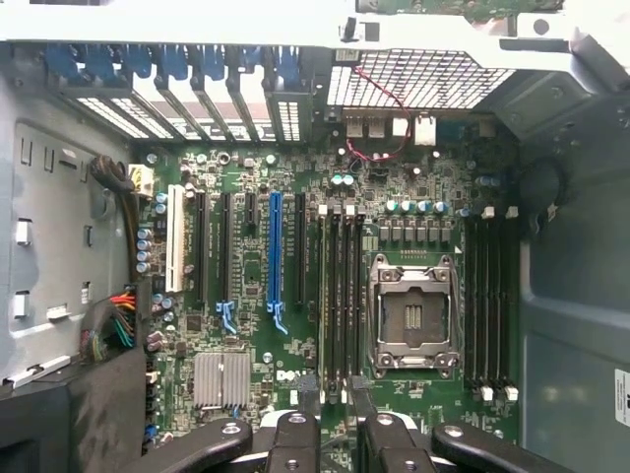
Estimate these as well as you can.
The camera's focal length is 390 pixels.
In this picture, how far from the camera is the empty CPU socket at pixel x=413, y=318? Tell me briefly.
12.9 inches.

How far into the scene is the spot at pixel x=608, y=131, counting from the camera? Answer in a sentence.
The depth is 9.2 inches.

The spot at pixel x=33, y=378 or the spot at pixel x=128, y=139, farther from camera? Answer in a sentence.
The spot at pixel x=128, y=139 is further away.

